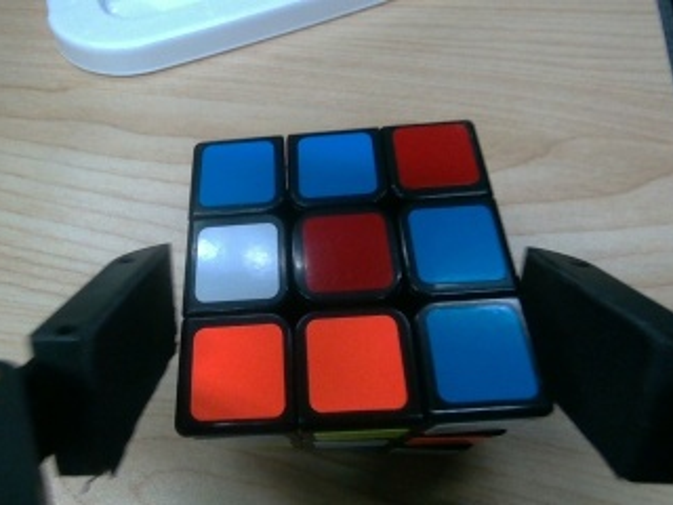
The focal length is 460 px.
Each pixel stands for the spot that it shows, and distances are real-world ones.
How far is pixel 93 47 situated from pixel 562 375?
0.618 feet

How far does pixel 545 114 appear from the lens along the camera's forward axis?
0.17 metres

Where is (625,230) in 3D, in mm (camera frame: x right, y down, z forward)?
(87, -7, 145)

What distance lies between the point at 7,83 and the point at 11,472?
19.2 cm

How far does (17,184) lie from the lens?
6.05 inches

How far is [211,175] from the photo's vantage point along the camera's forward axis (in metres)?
0.08

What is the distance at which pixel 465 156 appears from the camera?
0.08 metres

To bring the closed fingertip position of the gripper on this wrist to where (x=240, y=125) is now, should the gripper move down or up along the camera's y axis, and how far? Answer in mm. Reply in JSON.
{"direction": "up", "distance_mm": 53}

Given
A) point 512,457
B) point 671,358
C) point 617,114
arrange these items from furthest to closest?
point 617,114, point 512,457, point 671,358

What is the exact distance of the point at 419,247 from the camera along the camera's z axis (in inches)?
2.81

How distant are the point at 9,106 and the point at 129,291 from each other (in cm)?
15.3

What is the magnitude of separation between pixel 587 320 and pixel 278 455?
0.262 feet

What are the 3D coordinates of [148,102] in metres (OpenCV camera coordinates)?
(-0.073, -0.058, 0.171)

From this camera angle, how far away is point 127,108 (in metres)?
0.17

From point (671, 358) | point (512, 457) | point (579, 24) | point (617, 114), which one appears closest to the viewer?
point (671, 358)

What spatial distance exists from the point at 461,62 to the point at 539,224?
0.239 feet

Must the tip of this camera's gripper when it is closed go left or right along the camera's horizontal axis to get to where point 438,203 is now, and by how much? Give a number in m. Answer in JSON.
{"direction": "right", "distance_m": 0.017}

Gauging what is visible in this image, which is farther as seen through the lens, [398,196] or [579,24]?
[579,24]

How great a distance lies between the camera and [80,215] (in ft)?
0.48

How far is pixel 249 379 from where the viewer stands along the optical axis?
6.2cm

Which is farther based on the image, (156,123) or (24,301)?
(156,123)

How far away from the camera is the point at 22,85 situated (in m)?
0.18

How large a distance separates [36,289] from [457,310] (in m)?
0.13

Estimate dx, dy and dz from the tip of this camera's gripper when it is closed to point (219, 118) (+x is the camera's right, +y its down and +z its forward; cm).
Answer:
(-4.3, -5.6, 5.4)

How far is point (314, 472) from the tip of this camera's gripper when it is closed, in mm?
49

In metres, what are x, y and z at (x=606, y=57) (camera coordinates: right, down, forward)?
(0.100, -0.073, 0.178)

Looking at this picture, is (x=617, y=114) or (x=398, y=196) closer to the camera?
(x=398, y=196)
